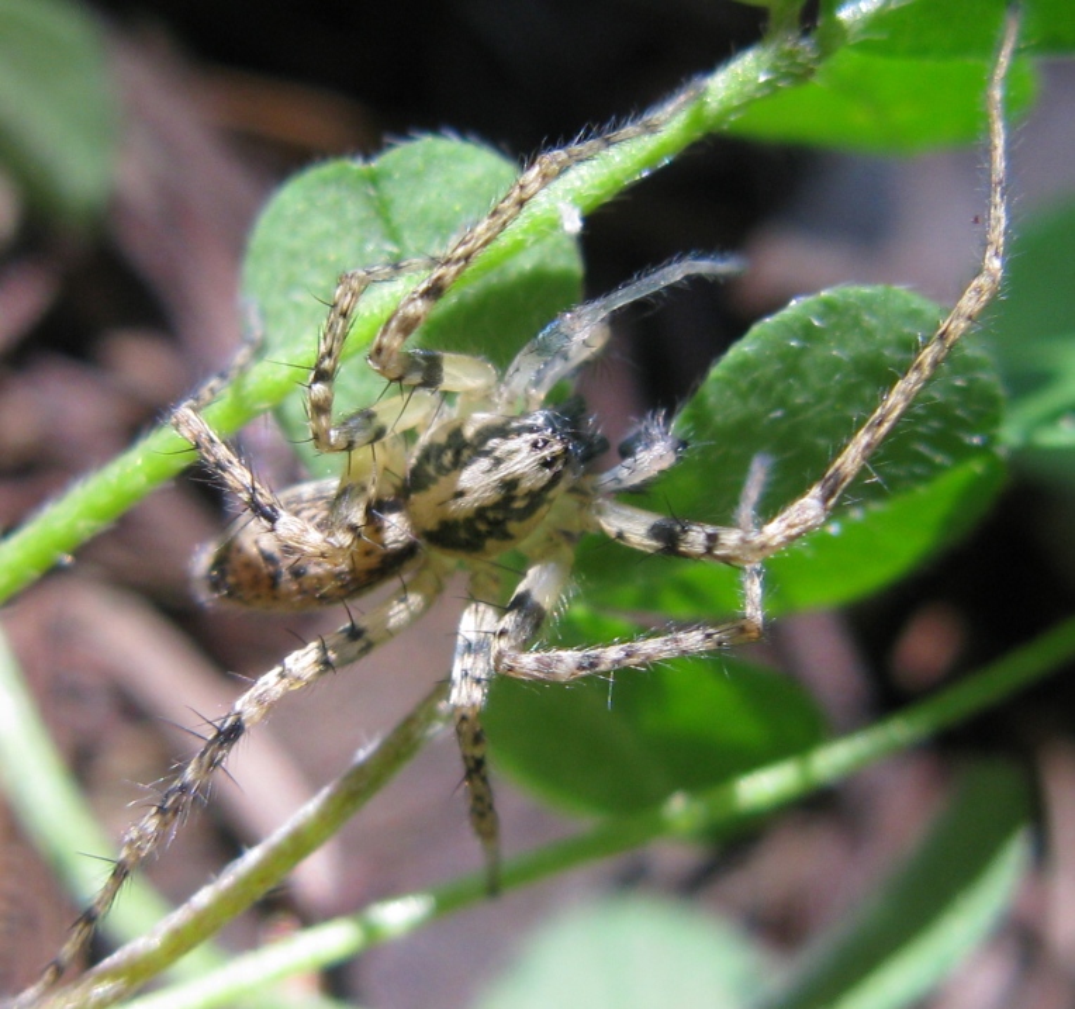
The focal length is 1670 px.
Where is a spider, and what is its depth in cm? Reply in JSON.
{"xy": [490, 497], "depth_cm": 2.7}
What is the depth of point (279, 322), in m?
0.03
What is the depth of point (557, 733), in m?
0.03
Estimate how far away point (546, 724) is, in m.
0.03
